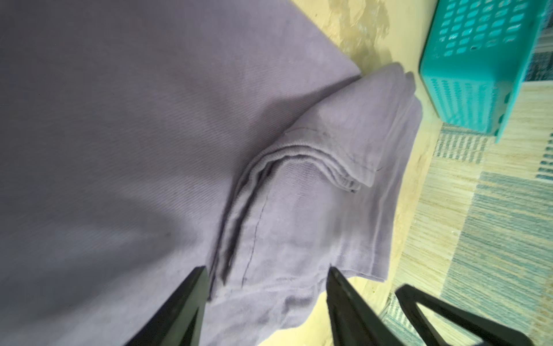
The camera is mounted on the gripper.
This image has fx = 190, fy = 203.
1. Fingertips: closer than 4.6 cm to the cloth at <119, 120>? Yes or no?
no
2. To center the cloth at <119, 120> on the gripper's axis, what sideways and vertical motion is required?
left by 6.0 cm, then up by 6.8 cm
